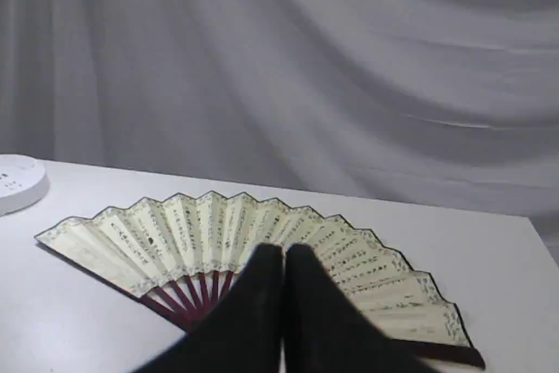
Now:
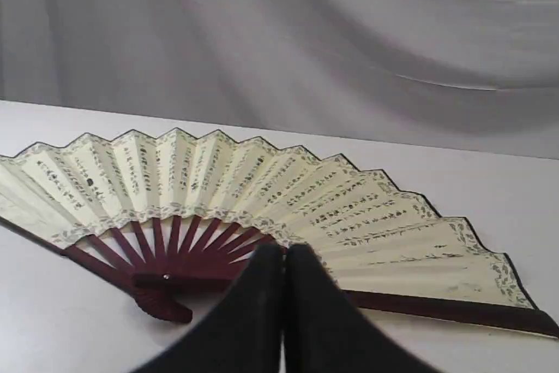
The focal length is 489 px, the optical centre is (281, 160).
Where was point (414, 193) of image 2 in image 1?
[393, 249]
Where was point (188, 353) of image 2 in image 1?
on the gripper
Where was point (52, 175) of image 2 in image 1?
[123, 235]
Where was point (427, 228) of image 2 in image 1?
[399, 282]
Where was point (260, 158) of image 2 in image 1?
[277, 218]
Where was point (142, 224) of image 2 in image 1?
[191, 277]
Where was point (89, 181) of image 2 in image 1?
[150, 240]
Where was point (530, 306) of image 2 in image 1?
[467, 344]
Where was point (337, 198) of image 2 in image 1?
[334, 255]
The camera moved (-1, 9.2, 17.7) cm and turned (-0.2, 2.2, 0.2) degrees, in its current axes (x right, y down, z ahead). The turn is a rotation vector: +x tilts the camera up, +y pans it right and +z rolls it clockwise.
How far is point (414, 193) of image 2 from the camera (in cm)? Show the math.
In image 1: (393, 249)
Lens distortion: small
Without the rotation = (393, 249) rotated by (0.2, -2.2, -0.2) degrees = (374, 246)
Parallax in y = 246 − 193 = 53 px
Pixels from centre = 246 − 160 = 86 px
Depth = (focal length × move down − pixels from centre × move ahead) / parallax = (489 × 9.2 − 86 × 17.7) / 53 = (4498.8 − 1522.2) / 53 = 2976.6 / 53 = 56.2 cm
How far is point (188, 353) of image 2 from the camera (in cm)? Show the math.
In image 1: it moves with the camera, so can't triangulate
Depth by eye ≈ 6.8 cm
